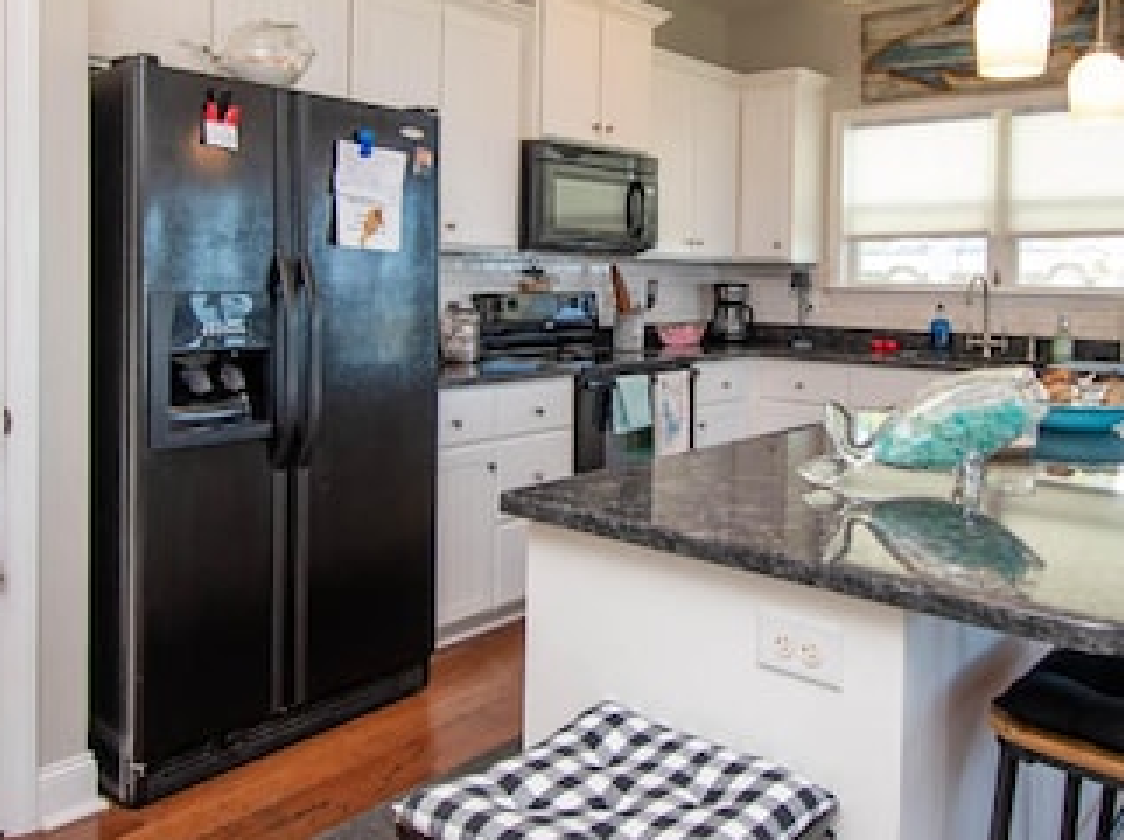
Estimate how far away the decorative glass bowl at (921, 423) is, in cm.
175.0
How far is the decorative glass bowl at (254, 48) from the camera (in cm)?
275.2
